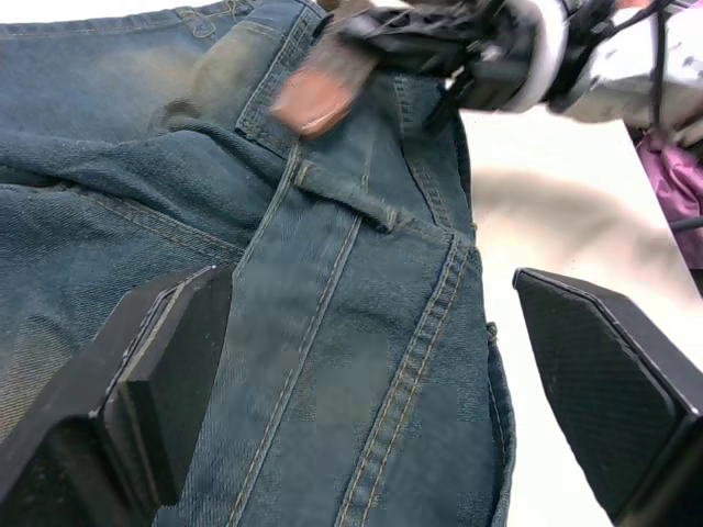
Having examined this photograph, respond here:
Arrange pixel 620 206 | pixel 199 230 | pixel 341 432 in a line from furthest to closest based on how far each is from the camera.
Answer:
pixel 620 206 → pixel 199 230 → pixel 341 432

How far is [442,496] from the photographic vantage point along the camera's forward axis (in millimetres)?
165

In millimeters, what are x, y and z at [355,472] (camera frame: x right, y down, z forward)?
(2, 78, 162)

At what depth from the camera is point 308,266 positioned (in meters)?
0.207

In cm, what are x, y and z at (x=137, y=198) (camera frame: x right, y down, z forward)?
(-10.7, -3.3, 21.8)

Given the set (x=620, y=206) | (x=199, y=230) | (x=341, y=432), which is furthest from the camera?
(x=620, y=206)

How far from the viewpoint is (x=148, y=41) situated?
32.3 centimetres

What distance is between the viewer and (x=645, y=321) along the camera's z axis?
6.9 centimetres

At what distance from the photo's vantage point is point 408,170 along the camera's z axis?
0.272 m

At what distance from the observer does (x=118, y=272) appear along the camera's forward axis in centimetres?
20.2

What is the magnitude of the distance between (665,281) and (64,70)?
446 mm

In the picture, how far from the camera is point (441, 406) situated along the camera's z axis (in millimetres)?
184

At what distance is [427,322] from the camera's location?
200mm

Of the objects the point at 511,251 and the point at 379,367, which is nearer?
the point at 379,367

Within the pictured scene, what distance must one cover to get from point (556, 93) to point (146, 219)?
0.810 feet

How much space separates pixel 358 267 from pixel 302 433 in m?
0.079

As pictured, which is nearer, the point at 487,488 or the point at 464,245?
the point at 487,488

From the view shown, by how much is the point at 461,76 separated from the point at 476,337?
0.488 feet

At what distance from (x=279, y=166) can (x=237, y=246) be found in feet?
0.178

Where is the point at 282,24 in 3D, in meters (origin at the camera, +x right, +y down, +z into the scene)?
(-0.049, -0.174, 0.313)

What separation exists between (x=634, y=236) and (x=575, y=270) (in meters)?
0.083

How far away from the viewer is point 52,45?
30.9 cm

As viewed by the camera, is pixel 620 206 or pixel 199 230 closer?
pixel 199 230
